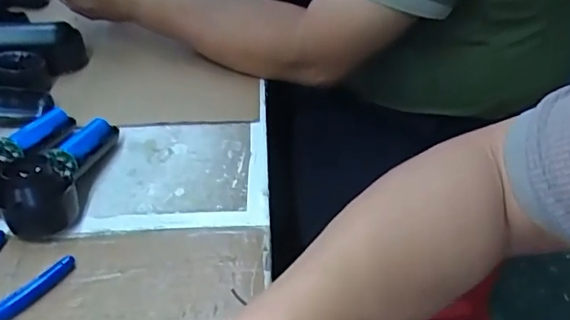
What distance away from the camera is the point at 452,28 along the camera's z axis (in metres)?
0.640

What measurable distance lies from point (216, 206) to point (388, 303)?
0.672ft

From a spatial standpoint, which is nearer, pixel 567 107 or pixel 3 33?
pixel 567 107

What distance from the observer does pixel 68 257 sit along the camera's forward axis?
0.407m

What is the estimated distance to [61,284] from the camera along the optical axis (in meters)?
0.397

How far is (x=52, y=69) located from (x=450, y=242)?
0.510 m

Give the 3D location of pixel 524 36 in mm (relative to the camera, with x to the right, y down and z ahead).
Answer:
(303, -157, 671)

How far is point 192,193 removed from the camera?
48.1cm

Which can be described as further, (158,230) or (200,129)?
(200,129)

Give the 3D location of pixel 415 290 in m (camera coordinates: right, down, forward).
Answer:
(0.079, 0.079, 0.318)

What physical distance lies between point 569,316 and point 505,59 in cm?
74.9

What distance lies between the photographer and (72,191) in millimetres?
449

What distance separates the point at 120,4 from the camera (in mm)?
635

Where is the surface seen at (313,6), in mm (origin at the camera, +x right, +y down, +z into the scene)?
(32, -173, 593)

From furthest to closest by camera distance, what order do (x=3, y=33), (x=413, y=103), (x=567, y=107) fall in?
(x=413, y=103), (x=3, y=33), (x=567, y=107)

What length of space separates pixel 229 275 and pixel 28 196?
175 millimetres

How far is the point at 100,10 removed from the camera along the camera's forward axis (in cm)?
64.8

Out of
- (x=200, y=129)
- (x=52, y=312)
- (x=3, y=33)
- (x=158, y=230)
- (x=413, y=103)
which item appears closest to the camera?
(x=52, y=312)

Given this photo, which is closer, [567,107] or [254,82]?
[567,107]

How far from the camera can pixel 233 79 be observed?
642mm

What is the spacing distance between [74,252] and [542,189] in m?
0.345

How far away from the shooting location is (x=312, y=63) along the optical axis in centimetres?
60.1

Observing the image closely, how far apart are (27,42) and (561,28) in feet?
2.214
